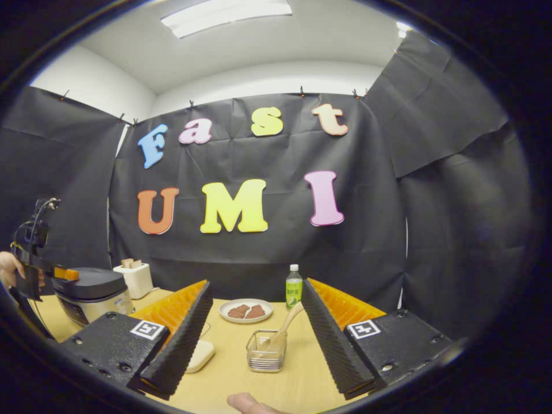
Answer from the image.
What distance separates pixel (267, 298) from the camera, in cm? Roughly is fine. Its depth is about 84 centimeters.
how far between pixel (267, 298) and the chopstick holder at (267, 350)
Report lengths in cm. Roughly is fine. Estimated: 59 centimeters.
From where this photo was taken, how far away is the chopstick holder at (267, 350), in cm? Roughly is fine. 28 centimeters, roughly.
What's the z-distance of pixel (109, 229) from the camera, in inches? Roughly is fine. 34 inches or so.
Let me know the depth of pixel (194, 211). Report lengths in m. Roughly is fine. 0.96 meters, roughly.
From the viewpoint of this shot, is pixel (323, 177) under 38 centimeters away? Nope.
